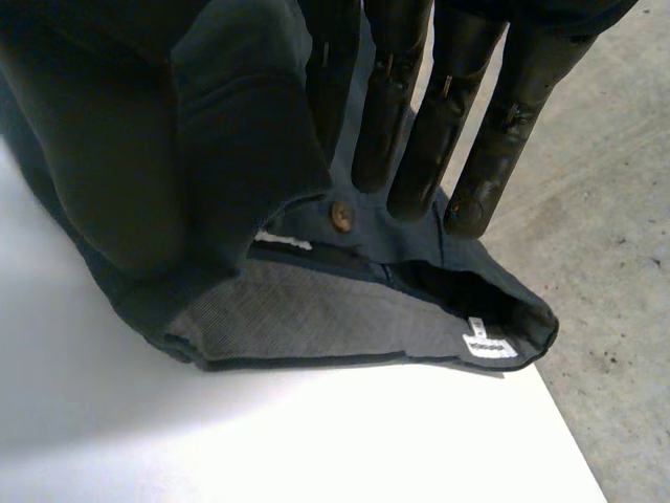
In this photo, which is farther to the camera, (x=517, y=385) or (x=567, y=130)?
(x=567, y=130)

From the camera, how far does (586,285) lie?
1.580 feet

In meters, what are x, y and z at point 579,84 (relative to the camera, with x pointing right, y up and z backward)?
(0.321, 0.212, -0.529)

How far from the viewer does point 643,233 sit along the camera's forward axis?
0.459 metres

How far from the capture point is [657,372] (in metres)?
0.428

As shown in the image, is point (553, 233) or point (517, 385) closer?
point (517, 385)

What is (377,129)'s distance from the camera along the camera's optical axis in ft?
0.452

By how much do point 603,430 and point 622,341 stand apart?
9.9 centimetres

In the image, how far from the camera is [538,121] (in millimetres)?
551

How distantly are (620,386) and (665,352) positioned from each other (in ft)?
0.185

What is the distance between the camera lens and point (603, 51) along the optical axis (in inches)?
20.45

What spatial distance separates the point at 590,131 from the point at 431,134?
495 mm

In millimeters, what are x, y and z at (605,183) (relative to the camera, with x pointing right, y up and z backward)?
(329, 77, -491)

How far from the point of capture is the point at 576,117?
524 mm

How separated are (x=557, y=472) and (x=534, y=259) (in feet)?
0.845

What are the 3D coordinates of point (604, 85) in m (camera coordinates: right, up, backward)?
(0.342, 0.204, -0.511)

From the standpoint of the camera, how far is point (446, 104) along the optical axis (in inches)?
4.89

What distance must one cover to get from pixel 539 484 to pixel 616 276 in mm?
280

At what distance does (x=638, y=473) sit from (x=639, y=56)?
0.474 m

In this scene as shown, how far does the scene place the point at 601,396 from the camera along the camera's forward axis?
0.453 m
